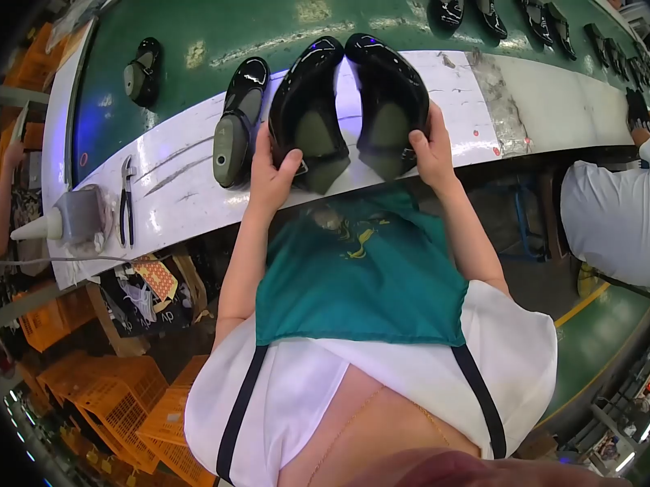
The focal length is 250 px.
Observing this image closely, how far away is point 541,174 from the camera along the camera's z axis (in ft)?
2.15

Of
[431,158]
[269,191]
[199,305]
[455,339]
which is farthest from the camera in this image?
[199,305]

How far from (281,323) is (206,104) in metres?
0.41

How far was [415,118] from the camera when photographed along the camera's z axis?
240 millimetres

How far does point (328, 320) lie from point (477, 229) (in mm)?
251

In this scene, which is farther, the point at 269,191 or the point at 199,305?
the point at 199,305

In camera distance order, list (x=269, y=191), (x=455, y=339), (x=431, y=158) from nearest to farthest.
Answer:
(x=455, y=339) → (x=431, y=158) → (x=269, y=191)

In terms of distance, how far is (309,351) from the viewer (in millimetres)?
212

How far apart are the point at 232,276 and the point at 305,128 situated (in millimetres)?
253

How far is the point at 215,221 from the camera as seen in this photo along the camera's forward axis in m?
0.41

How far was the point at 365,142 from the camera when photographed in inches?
11.09

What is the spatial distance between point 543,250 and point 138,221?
128.9cm

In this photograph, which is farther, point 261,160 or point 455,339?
point 261,160

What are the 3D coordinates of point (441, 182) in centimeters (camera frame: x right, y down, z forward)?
(15.7, -8.3, 30.6)

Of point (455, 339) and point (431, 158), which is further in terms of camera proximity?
point (431, 158)

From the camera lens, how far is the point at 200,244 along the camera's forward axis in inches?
32.25

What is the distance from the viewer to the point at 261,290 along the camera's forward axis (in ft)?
1.03

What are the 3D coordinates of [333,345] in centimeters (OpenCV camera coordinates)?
(0.6, 9.2, 21.2)

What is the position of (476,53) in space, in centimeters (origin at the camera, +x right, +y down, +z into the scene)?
(30.9, -40.3, 33.2)

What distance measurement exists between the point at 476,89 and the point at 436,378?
503 millimetres

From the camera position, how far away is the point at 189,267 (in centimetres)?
69.4

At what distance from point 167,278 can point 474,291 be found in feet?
2.22

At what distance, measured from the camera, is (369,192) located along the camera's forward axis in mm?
561
